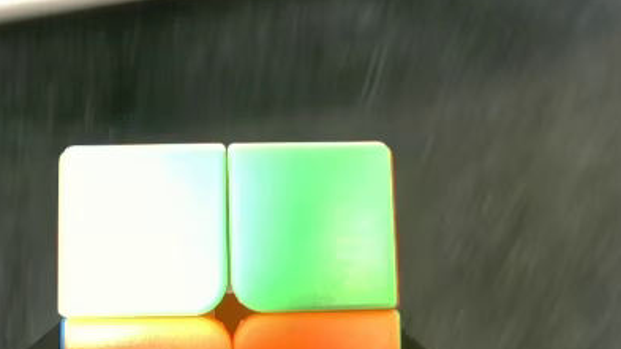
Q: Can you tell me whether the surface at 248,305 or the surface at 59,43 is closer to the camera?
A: The surface at 248,305
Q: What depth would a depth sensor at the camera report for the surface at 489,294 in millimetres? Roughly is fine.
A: 218 millimeters
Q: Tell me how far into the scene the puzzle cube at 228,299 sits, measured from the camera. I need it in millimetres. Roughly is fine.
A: 81 millimeters
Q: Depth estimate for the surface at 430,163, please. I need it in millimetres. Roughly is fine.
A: 230 millimeters
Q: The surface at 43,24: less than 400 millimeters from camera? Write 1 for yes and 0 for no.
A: 1
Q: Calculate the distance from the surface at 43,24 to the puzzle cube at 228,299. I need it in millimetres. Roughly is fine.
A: 196 millimeters
